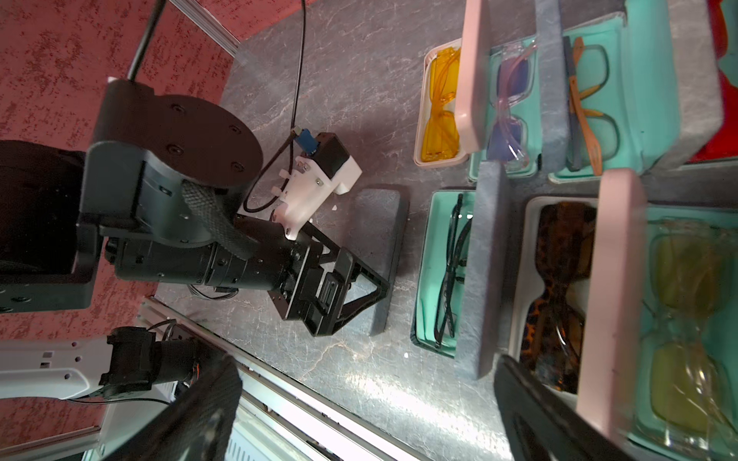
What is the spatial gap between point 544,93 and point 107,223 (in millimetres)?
303

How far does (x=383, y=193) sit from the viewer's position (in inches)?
12.63

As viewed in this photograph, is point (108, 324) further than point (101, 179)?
Yes

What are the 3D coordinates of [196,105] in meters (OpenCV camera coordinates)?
(-0.095, -0.064, 0.147)

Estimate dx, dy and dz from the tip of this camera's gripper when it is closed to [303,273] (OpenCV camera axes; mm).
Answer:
(-50, -15, 115)

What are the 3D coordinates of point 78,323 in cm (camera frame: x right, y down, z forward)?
(-63.9, 20.3, 57.7)

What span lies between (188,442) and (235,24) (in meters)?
0.96

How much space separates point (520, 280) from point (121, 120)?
12.29 inches

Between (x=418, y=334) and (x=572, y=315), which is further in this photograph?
(x=418, y=334)

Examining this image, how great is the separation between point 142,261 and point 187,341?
1.320ft

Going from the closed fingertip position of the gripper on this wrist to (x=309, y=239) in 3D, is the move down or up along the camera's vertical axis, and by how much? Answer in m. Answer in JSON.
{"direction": "up", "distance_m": 0.040}

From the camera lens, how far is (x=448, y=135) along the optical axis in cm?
31.7

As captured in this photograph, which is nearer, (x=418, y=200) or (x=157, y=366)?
(x=418, y=200)

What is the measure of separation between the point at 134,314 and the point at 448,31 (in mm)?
896

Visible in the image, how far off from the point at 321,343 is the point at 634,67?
42.2 cm

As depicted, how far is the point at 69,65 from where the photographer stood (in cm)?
54.2

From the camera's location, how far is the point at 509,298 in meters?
0.26

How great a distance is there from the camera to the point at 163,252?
16.7cm

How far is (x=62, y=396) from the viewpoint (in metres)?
0.31

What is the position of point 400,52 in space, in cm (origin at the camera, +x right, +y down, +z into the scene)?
(5.8, -26.1, 41.6)

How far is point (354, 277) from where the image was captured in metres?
0.21

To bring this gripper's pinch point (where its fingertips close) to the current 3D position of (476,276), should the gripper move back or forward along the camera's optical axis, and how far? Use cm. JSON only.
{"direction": "forward", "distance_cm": 10.1}

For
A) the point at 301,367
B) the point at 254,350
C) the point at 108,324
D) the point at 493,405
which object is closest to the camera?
the point at 493,405

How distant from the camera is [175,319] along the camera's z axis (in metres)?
0.54

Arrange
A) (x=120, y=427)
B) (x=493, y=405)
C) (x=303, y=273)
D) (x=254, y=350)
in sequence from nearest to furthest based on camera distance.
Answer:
(x=303, y=273) → (x=493, y=405) → (x=254, y=350) → (x=120, y=427)

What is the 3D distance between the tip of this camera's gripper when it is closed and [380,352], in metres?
0.23

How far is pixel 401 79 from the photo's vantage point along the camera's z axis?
400mm
